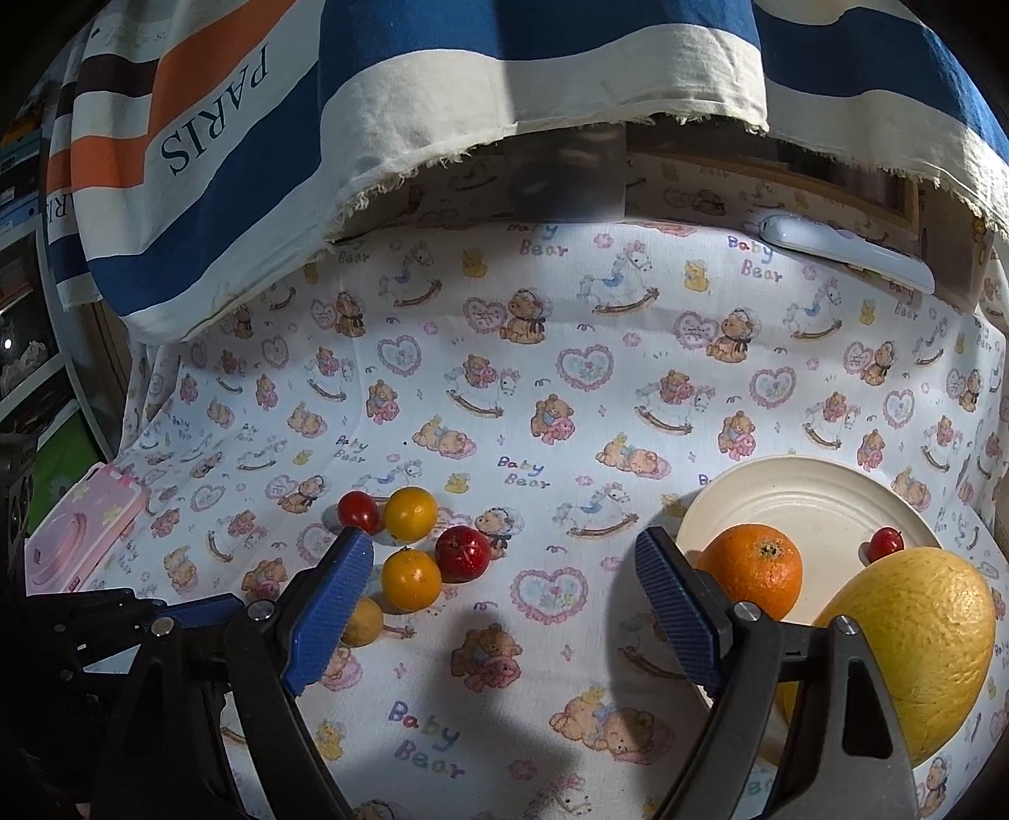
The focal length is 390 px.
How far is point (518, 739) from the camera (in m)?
0.111
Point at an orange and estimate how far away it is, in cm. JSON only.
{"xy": [755, 562], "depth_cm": 12.1}
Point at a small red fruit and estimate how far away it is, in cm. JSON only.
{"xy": [464, 547], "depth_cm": 17.3}
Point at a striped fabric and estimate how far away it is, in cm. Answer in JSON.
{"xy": [299, 129], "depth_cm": 13.9}
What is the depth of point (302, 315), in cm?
27.2
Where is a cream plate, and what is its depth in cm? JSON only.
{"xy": [825, 505], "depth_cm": 17.5}
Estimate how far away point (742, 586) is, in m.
0.117
